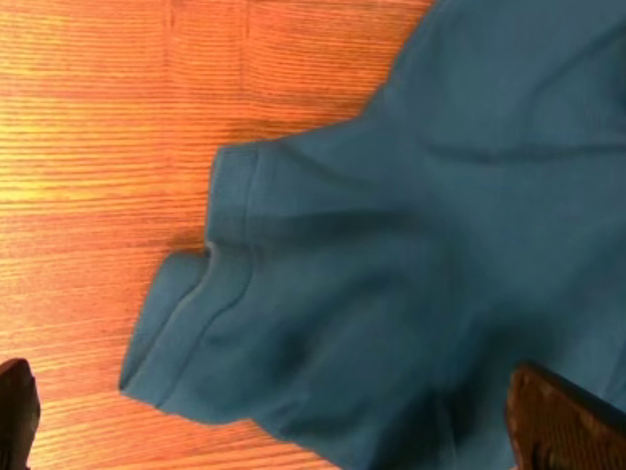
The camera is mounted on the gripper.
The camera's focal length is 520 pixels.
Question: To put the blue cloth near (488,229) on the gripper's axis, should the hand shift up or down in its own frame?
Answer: Down.

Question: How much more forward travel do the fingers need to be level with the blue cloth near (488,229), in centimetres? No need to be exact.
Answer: About 19 cm.

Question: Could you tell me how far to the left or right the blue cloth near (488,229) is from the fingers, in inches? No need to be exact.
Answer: 5 in right.

